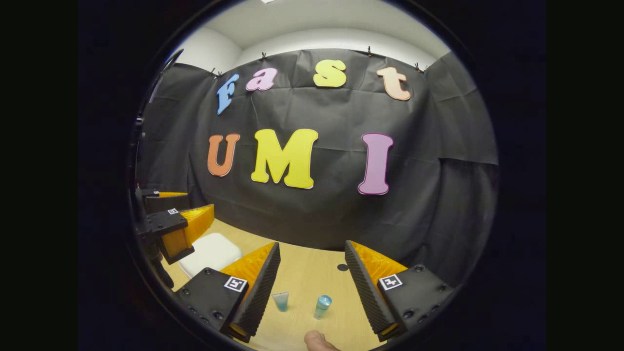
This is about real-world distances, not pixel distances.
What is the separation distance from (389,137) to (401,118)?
0.16 metres

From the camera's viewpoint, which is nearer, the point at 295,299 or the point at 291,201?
the point at 295,299

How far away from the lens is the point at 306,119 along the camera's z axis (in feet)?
2.37

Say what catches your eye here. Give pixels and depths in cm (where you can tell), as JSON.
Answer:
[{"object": "tube", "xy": [281, 301], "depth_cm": 34.2}, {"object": "worktop", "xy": [307, 273], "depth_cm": 60.9}, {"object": "suitcase", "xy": [210, 253]}, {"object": "small blue bottle", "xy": [322, 306], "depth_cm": 28.5}]

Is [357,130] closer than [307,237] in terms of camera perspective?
Yes

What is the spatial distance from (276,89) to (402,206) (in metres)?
1.01

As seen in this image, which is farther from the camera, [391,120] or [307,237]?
[307,237]

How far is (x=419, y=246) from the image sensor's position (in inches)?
28.32

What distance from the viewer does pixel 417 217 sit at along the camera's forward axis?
2.266ft

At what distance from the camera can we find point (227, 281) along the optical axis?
0.221ft

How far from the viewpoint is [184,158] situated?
1045mm

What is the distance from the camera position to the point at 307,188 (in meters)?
0.74

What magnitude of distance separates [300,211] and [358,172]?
34.2 cm

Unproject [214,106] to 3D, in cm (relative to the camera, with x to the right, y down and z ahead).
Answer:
(-74.1, -74.8, 92.9)

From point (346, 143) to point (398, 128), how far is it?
0.29m

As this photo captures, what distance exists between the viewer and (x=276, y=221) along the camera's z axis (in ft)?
2.69

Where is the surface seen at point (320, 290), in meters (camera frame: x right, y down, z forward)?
(0.046, 0.441, 0.501)

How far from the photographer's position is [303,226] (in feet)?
2.60
